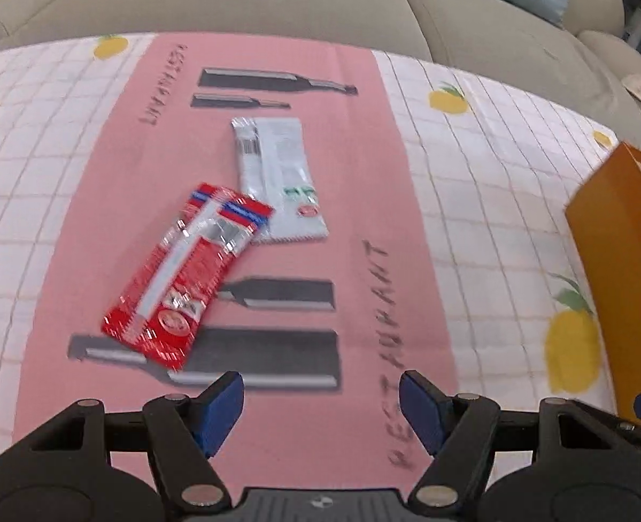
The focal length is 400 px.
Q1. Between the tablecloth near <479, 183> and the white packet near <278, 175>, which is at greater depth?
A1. the tablecloth

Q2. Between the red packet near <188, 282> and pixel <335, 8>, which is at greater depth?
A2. pixel <335, 8>

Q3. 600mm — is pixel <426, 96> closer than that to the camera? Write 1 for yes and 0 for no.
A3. 1

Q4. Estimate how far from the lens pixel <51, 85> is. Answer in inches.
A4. 13.3in

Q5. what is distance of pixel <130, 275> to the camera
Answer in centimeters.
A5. 24.3cm

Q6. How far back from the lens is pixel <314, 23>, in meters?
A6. 0.496m

